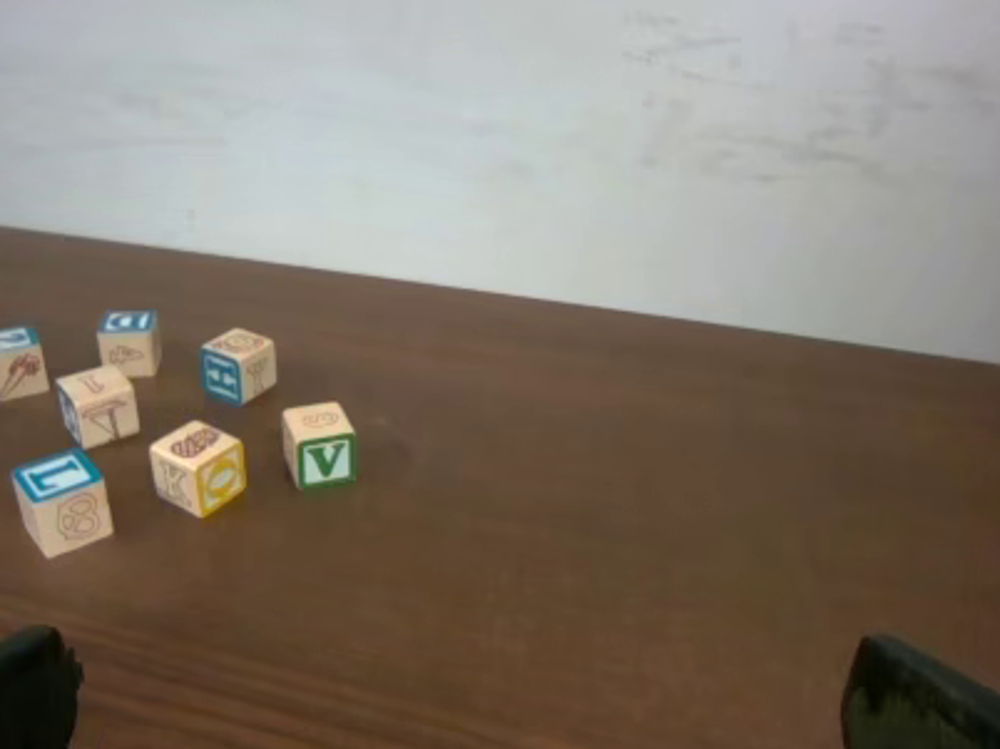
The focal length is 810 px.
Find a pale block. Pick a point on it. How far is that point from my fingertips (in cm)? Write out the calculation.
Where the fingertips would meet: pixel (453, 672), depth ~ 9.5 cm
Pale block: pixel (200, 456), depth ~ 37.1 cm
Forward = object depth - fingertip depth = 37.1 - 9.5 = 27.6 cm
Right of the fingertips ~ -11.7 cm
Down from the fingertips ~ 0.2 cm
Total distance = sqrt(forward**2 + right**2 + down**2) = sqrt(27.6**2 + (-11.7)**2 + 0.2**2) = 30.0 cm
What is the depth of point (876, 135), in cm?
53.3
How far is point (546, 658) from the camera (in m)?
0.318
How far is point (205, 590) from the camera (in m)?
0.337
